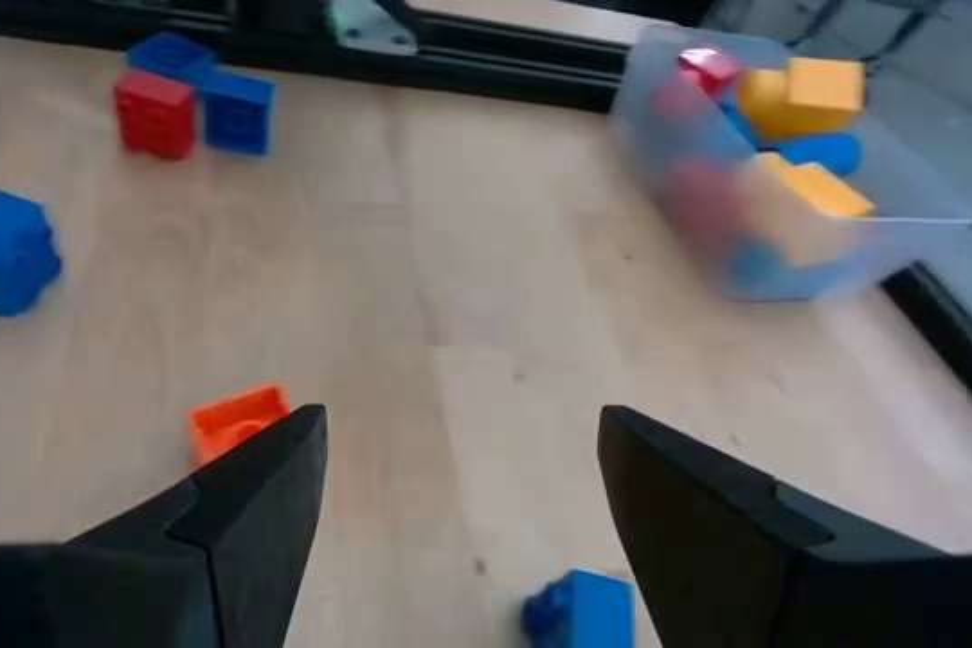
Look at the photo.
### Could you tell me the width of the small blue block at (238,96), in cm? Number only.
3.2

### Identify whichever of the orange block at (227,422) and the small blue block at (238,96) lies farther from the camera.
small blue block

